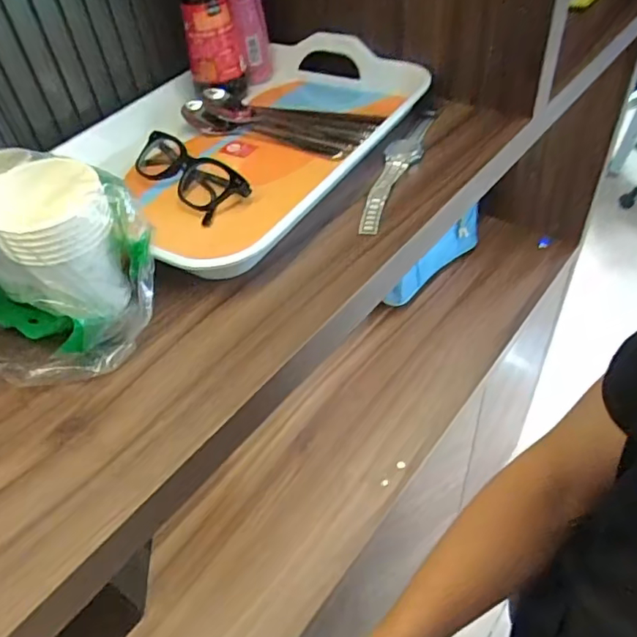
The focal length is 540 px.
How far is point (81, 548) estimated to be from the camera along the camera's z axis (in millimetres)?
281

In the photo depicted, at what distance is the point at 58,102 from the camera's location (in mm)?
542

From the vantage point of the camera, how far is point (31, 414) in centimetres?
34.4

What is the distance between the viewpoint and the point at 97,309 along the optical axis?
365 mm

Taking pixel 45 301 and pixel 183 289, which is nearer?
pixel 45 301

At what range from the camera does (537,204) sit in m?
1.014

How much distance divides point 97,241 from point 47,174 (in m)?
0.057

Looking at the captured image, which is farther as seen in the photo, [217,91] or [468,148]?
[217,91]

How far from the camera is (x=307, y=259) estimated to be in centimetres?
42.3

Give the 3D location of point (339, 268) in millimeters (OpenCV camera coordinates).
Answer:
(16, -38, 413)

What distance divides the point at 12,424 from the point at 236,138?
0.345 metres

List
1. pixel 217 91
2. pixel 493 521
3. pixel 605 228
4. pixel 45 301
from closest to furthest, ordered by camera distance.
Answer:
pixel 45 301, pixel 493 521, pixel 217 91, pixel 605 228

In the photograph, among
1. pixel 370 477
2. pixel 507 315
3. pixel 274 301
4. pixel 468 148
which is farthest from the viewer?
pixel 507 315

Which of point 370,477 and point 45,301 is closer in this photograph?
point 45,301

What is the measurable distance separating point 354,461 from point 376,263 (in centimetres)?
43.7

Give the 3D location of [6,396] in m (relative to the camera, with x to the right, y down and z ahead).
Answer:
(-0.204, 0.051, 0.354)

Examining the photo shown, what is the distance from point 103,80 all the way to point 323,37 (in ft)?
0.837

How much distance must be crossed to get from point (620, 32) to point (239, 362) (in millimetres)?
609

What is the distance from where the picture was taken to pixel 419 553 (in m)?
1.021

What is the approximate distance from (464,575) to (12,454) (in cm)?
34.4

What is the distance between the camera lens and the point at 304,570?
677 millimetres

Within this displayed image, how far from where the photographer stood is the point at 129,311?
398mm

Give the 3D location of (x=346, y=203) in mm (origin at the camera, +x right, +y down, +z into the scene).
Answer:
(25, -101, 476)
